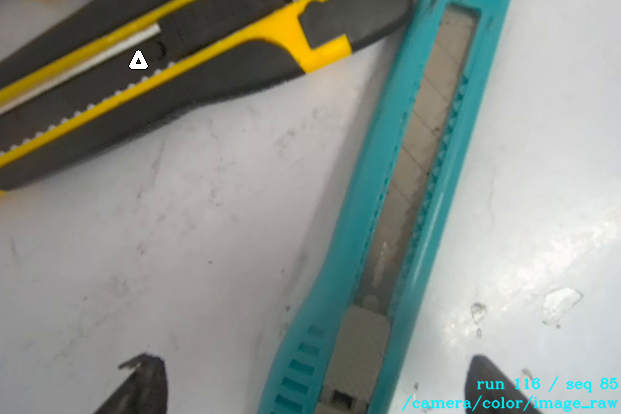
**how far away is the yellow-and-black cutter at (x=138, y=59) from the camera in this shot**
Approximately 10.6 cm

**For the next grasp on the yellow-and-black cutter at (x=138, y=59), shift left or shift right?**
Left

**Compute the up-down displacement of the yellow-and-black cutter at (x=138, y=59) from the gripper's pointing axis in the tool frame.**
Up 6.2 cm

